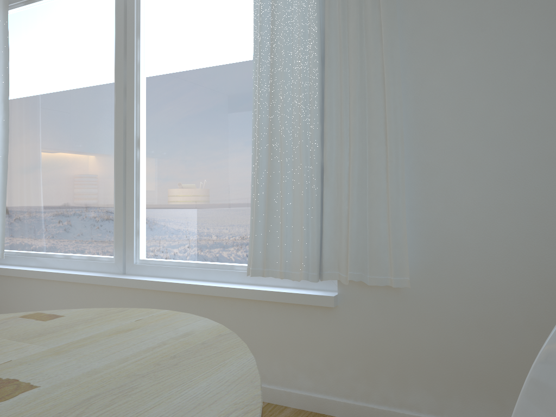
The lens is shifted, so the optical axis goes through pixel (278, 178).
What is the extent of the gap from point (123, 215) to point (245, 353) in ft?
7.48

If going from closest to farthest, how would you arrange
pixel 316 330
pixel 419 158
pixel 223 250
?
pixel 419 158
pixel 316 330
pixel 223 250

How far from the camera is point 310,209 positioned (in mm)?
2138

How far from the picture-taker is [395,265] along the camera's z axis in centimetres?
199

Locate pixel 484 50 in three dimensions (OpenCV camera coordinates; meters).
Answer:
(0.84, -0.52, 1.95)

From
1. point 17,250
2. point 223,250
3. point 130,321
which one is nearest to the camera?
point 130,321

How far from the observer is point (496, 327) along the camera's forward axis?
189cm

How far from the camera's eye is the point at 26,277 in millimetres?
3095

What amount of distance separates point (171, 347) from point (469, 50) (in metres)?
1.71

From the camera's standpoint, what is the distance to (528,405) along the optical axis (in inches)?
25.8

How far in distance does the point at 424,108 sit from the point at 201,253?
1402 millimetres

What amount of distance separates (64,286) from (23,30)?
184 centimetres

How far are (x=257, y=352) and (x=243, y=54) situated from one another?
60.6 inches

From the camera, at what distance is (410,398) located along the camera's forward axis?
6.65ft

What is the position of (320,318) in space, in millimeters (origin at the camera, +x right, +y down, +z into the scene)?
(197, 649, 2223)

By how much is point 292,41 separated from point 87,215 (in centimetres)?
175

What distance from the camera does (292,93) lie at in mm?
2236

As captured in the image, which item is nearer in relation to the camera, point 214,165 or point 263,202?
point 263,202

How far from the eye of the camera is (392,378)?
206 centimetres

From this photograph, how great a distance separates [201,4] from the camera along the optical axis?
8.91ft

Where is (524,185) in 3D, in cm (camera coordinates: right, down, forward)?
(96, 3, 186)

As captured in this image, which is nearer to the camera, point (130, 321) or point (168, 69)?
point (130, 321)
